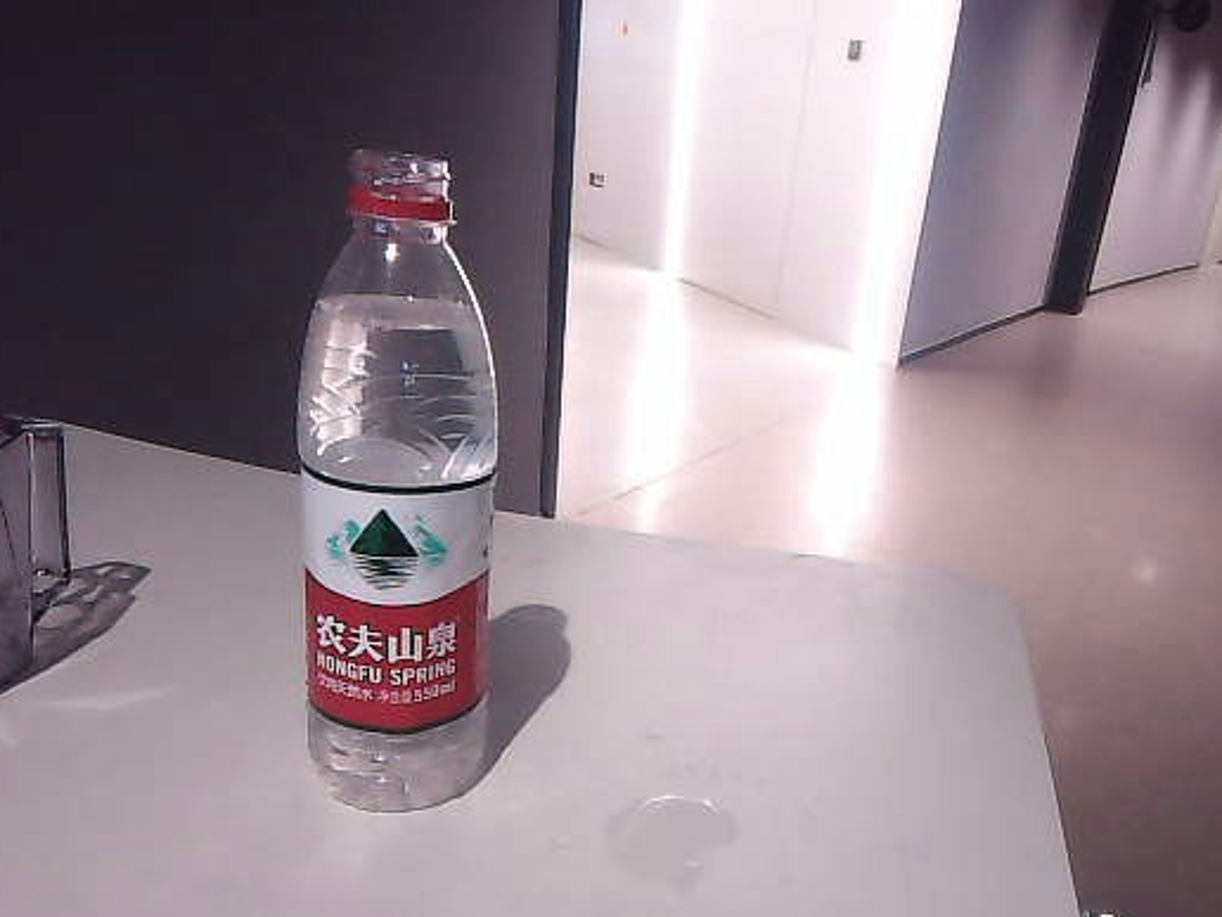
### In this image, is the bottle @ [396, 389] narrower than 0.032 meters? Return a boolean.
False

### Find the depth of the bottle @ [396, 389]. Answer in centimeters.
34.1 centimeters from the camera.

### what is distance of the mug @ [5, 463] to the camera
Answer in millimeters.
Its depth is about 426 millimeters.

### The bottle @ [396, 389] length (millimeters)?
Roughly 225 millimeters at its longest.

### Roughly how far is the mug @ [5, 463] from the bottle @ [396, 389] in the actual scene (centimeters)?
It comes to 19.8 centimeters.

